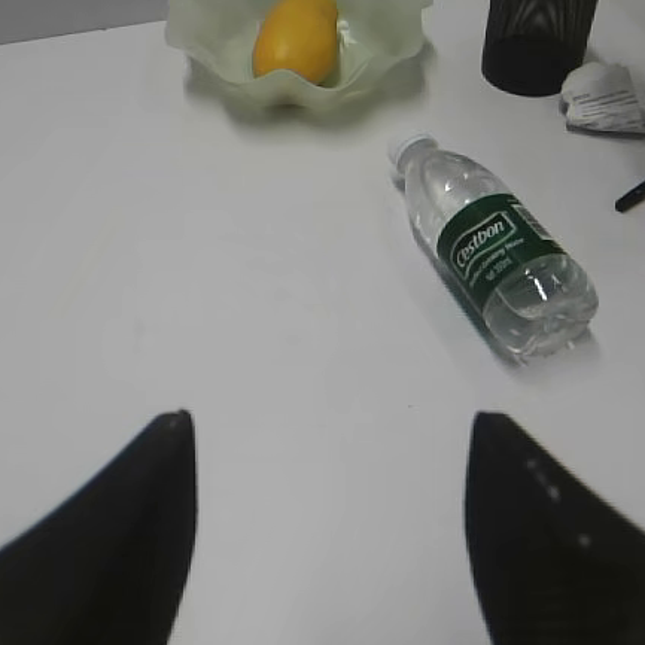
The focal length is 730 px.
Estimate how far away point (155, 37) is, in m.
0.666
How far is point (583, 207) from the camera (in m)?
0.495
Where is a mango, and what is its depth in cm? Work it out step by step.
Location: (295, 37)
Edge pixels: (260, 30), (337, 39)
Span in pixels = sqrt((337 - 260)^2 + (39 - 30)^2) = 78 px
Physical span ≈ 6.1 cm
Distance from the camera = focal length * physical span / span in pixels = 730 * 6.1 / 78 = 57.1 cm
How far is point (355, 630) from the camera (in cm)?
32.7
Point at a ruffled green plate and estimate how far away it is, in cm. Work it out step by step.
Location: (210, 14)
Edge pixels: (166, 29), (422, 29)
Span in pixels = 422 - 166 = 256 px
Physical span ≈ 19.9 cm
Distance from the camera = focal length * physical span / span in pixels = 730 * 19.9 / 256 = 56.7 cm
